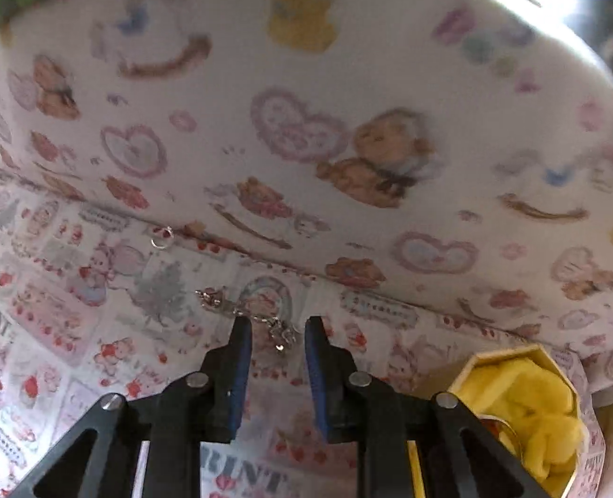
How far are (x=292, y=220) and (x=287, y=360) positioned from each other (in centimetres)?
6.6

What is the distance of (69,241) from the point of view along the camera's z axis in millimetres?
137

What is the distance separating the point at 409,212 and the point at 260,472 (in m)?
0.125

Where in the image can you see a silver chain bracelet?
(280, 334)

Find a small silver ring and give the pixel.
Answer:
(166,236)

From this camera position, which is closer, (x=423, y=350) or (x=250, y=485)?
(x=250, y=485)

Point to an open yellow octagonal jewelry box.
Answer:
(526,409)

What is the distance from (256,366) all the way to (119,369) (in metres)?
0.070

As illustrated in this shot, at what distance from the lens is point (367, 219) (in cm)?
10.4

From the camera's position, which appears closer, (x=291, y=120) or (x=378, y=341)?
(x=291, y=120)

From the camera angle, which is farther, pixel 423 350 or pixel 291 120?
pixel 423 350

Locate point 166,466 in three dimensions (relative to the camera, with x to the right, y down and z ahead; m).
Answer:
(-0.029, 0.047, 0.043)

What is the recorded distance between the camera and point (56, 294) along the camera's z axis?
120 millimetres

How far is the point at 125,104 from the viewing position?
0.260ft

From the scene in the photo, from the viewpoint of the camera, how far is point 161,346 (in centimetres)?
12.3

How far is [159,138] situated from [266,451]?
0.139 meters

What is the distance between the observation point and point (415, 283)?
0.133 m

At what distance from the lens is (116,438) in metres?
0.049

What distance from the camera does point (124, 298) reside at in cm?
13.0

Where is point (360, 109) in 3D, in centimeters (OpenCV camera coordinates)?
(1.4, -3.6, 6.7)
